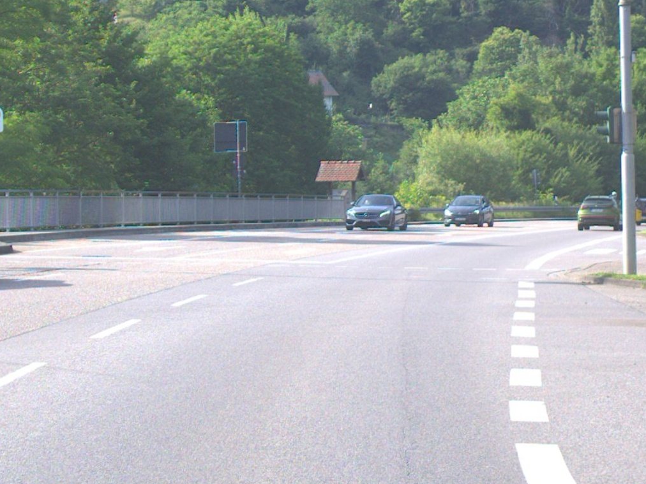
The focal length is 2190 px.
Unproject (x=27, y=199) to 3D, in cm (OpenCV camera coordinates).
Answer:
(-845, -120, 6233)

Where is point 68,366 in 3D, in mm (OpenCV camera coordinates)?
(-2155, 1047, 18509)

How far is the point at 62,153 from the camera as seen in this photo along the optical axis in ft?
260

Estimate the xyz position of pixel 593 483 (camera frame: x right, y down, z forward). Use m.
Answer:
(1.46, 1.30, 11.89)

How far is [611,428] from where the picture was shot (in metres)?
14.9

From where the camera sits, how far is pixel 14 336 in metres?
21.8

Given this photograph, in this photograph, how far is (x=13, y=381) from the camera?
673 inches

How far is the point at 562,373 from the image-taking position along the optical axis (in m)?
19.3

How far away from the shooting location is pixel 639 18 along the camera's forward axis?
124 ft

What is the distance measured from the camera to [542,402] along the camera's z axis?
16480 millimetres

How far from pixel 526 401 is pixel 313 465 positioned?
4466mm

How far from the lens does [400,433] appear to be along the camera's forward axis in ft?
46.3

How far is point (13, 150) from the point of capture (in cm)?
6522

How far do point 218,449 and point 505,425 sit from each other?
2.60 meters
